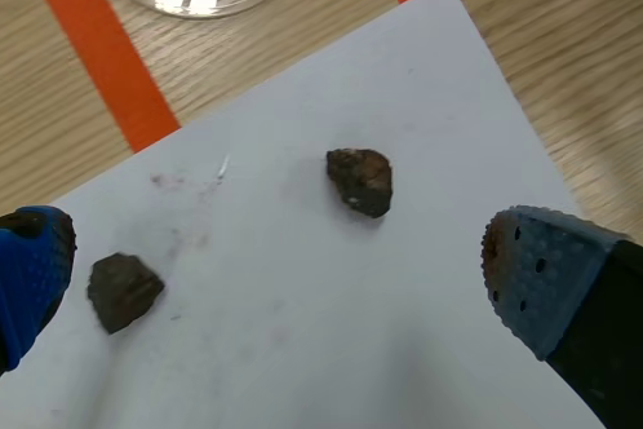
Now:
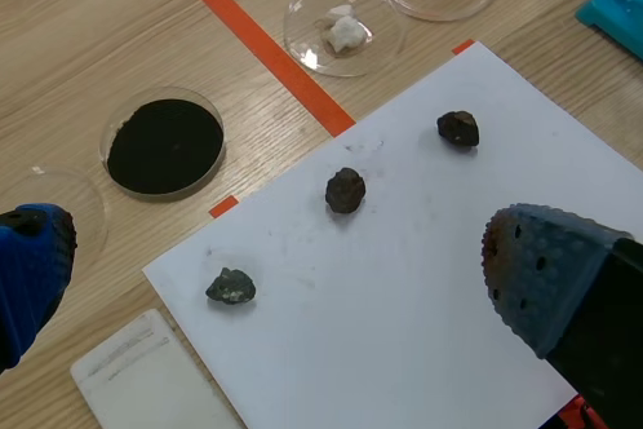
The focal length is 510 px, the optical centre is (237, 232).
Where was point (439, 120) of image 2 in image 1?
[330, 157]
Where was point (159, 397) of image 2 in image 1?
out of view
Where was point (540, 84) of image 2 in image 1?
[528, 95]
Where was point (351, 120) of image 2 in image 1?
[173, 120]
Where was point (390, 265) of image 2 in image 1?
[186, 421]
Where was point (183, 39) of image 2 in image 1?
out of view
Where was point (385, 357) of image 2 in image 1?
out of view
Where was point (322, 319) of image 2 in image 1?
out of view
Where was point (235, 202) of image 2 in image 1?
out of view
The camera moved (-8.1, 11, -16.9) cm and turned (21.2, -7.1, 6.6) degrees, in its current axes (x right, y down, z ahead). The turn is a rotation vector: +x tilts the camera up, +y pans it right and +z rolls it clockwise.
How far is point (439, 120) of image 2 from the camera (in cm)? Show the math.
Same point in image 1: (330, 157)
Lens distortion: small
With the camera's turn undone = (330, 157) rotated by (-21.2, 7.1, -6.6) degrees = (401, 334)
Disparity in y = 334 - 120 = 214 px
Pixels from centre = 334 - 232 = 102 px
Depth = (focal length * move down - pixels from centre * move ahead) / disparity = (510 * 11 - 102 * (-16.9)) / 214 = (5610 - (-1723.8)) / 214 = 7333.8 / 214 = 34.3 cm
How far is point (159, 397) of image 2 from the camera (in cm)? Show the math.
Same point in image 1: out of view, so can't triangulate
Depth ≈ 28.3 cm
